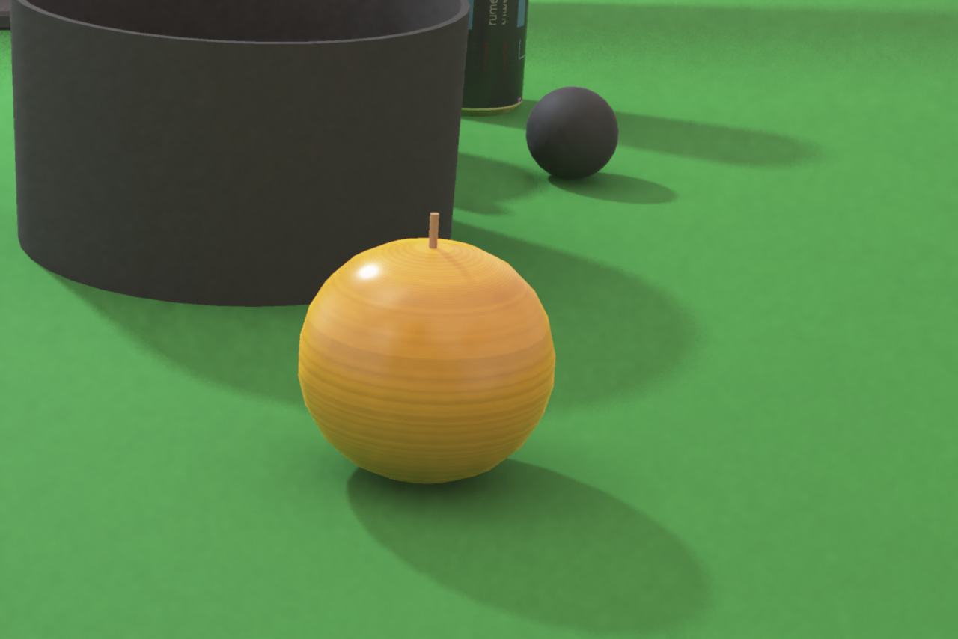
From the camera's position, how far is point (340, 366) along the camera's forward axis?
65.9 cm

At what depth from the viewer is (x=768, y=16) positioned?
4.511 ft

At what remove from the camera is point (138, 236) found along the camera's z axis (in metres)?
0.82

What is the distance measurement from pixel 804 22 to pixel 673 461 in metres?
0.70

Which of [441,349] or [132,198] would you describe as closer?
[441,349]

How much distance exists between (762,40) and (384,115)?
0.53 metres

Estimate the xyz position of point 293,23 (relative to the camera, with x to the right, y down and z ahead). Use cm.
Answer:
(-7.6, -12.1, 96.0)

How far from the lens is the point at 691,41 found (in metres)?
1.29

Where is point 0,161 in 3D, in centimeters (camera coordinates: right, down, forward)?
(-20.1, -6.6, 98.7)

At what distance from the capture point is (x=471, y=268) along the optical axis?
666 millimetres

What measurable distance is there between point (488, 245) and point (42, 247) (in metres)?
0.17

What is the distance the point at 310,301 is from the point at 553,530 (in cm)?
20.2

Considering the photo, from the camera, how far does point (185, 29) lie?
3.137 ft

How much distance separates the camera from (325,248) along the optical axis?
0.83 meters

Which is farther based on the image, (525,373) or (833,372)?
(833,372)

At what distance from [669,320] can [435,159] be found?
10.4 cm

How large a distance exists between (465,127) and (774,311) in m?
0.27

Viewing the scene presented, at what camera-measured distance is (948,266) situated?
3.033 feet

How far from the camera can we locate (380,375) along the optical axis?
2.139ft

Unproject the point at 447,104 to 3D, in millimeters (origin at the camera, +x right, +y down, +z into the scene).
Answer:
(-12, -78, 858)
